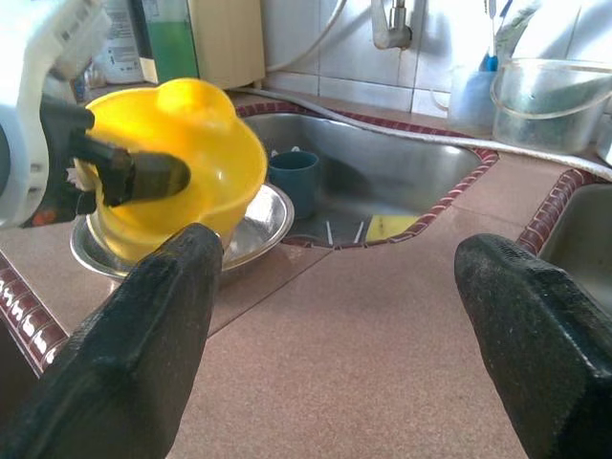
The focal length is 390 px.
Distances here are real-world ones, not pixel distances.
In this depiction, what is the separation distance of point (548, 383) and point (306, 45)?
2.415ft

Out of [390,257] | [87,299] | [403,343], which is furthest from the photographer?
[390,257]

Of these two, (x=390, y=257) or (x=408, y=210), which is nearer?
(x=390, y=257)

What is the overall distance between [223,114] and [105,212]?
9.5cm

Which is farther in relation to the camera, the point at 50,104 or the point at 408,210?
the point at 408,210

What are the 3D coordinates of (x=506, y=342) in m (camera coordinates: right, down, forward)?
(0.041, 0.024, 0.077)

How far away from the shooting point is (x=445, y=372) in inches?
7.30

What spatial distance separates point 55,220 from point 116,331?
151mm

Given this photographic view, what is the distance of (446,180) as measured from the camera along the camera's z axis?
52.6 cm

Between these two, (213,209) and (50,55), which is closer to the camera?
(50,55)

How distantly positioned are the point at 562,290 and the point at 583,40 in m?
0.53

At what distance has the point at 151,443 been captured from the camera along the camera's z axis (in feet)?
0.20

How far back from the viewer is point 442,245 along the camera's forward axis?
0.933 feet

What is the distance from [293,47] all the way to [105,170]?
0.63 metres

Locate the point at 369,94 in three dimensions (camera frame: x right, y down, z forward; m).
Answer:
(0.113, -0.225, 0.664)

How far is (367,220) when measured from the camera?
625 millimetres

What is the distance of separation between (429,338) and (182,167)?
0.563ft

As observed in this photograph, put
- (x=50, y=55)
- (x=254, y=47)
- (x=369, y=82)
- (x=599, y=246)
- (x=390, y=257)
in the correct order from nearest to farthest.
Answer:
(x=50, y=55), (x=390, y=257), (x=599, y=246), (x=369, y=82), (x=254, y=47)

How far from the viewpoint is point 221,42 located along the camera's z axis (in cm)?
65.7

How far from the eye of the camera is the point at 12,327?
229 millimetres

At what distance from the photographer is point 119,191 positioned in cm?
19.7

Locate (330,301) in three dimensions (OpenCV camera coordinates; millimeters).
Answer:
(16, 47, 232)

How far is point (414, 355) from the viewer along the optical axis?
7.68 inches
